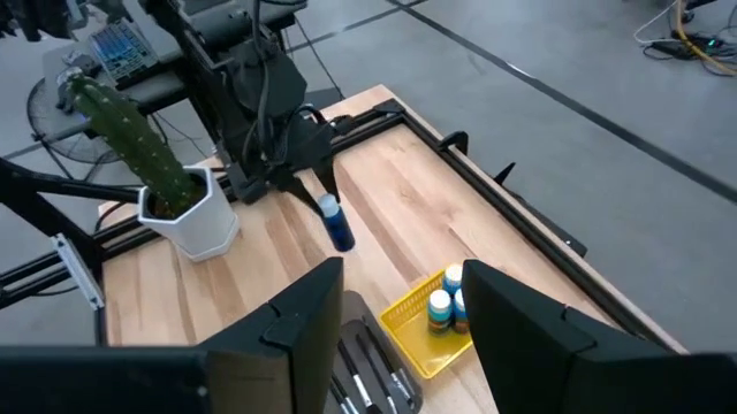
(1) How much space is there between your fingertips and the small blue bottle seen at (x=334, y=217) (centimetres)? Just the number.
Solution: 41.5
